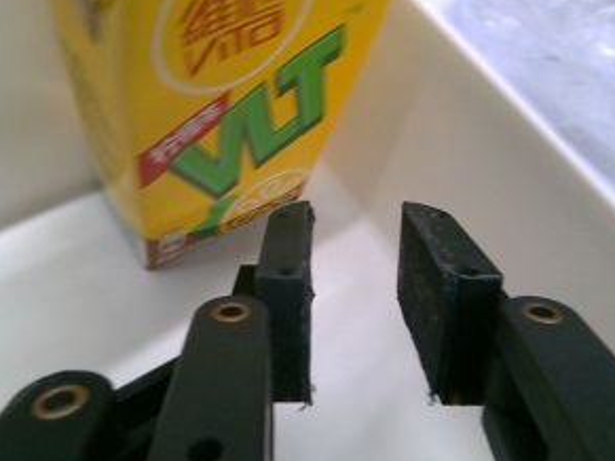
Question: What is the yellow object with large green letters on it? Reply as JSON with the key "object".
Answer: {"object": "drink carton"}

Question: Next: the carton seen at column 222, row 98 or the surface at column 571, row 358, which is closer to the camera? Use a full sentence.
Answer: Comparing how far the carton seen at column 222, row 98 and the surface at column 571, row 358 are from the camera, the nearer is the surface at column 571, row 358.

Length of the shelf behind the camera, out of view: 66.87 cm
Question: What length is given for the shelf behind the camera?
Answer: 66.87 cm

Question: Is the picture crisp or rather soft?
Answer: Rather soft and slightly blurry

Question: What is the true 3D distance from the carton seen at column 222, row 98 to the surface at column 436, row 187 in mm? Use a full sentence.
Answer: The distance of the carton seen at column 222, row 98 from the surface at column 436, row 187 is about 80 millimeters.

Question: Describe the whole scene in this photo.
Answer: A black two-fingered gripper reaches into a white container, with its jaws apart and nothing between them. A yellow carton with green and red markings stands in the corner behind the left jaw. Beyond the container's wall, at the top right, is a pale, bluish-grey surface that is out of focus.

